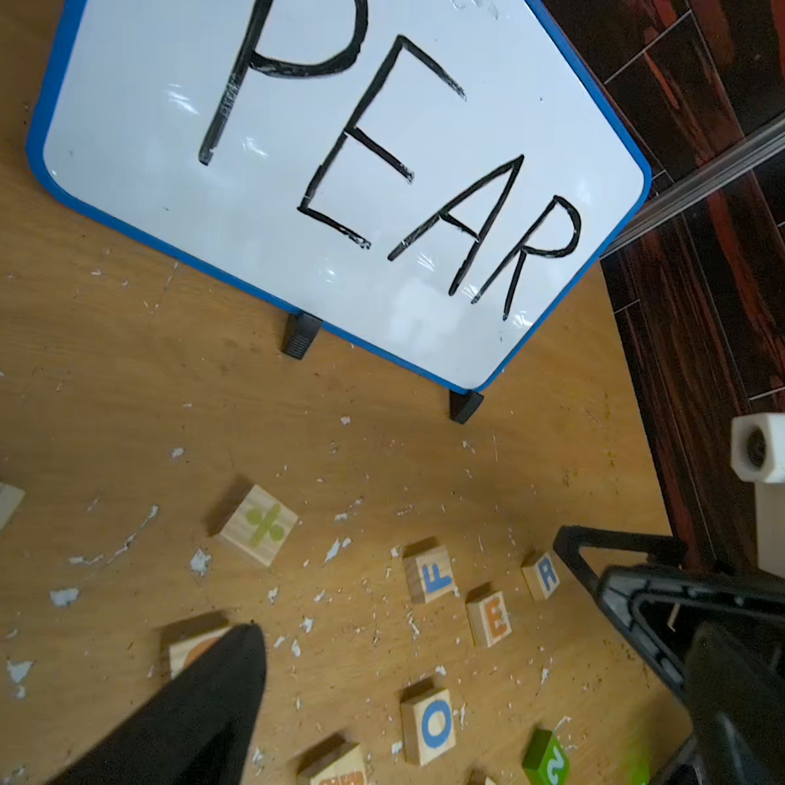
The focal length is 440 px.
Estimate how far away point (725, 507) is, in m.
0.679
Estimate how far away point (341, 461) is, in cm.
30.2
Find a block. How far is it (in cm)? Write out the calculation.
Position in the image: (256, 530)
Edge pixels: (236, 511), (284, 541)
Size in pixels = √((284 - 236)² + (541 - 511)²) = 57 px
Real size ≈ 3.0 cm
Distance from the camera = focal length × real size / size in pixels = 440 × 3.0 / 57 = 23.2 cm
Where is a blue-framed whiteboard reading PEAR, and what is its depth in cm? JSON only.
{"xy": [383, 159], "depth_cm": 25.6}
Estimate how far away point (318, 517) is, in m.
0.275
